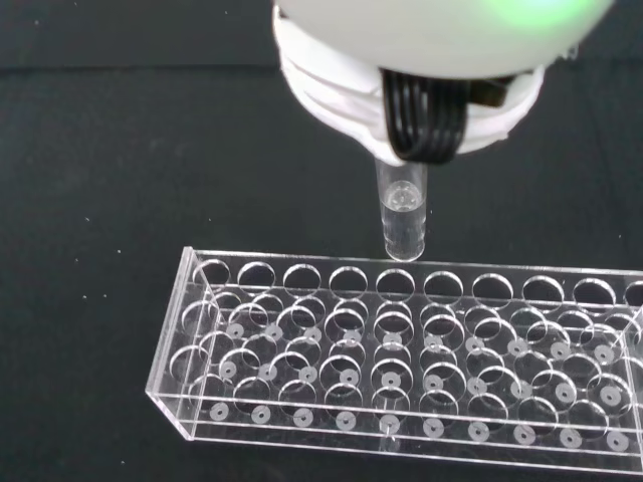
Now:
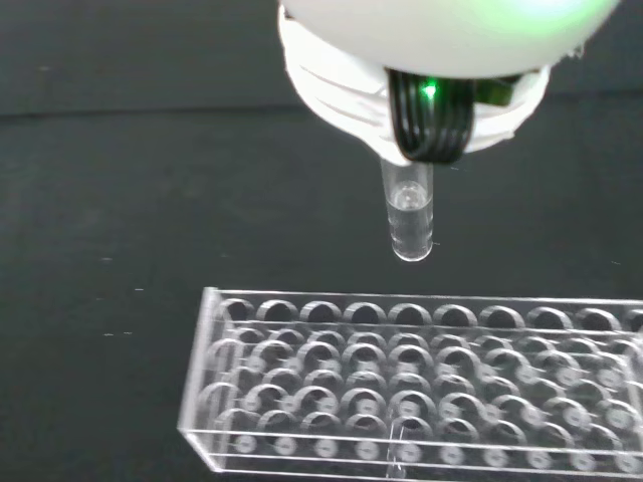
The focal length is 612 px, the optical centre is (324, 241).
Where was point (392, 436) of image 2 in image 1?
[370, 406]
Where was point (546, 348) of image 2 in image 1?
[539, 321]
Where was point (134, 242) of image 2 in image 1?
[113, 200]
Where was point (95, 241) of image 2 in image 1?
[74, 198]
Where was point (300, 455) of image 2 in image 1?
[275, 424]
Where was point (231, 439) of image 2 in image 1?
[202, 405]
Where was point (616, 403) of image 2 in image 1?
[609, 377]
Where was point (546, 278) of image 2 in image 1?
[543, 247]
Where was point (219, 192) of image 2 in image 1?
[204, 150]
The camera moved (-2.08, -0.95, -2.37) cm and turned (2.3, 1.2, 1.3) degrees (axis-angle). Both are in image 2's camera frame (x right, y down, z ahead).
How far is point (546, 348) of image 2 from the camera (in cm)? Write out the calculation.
Match in image 1: (539, 321)
Lens distortion: small
Without the rotation = (539, 321) rotated by (-2.3, -1.2, -1.3) degrees = (528, 341)
Shift in x = 528 - 546 = -18 px
Pixels from centre = 528 - 324 = 204 px
Depth = (focal length × move right - pixels from centre × move ahead) / shift = (612 × (-2.08) - 204 × (-2.37)) / (-18) = (-1272.96 - (-483.48)) / (-18) = -789.48 / (-18) = 43.9 cm
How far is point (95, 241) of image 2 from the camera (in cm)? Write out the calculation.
Match in image 1: (74, 198)
Lens distortion: small
Without the rotation = (74, 198) rotated by (-2.3, -1.2, -1.3) degrees = (59, 228)
Shift in x = 59 - 95 = -36 px
Pixels from centre = 59 - 324 = -265 px
Depth = (focal length × move right - pixels from centre × move ahead) / shift = (612 × (-2.08) - (-265) × (-2.37)) / (-36) = (-1272.96 - 628.05) / (-36) = -1901.01 / (-36) = 52.8 cm
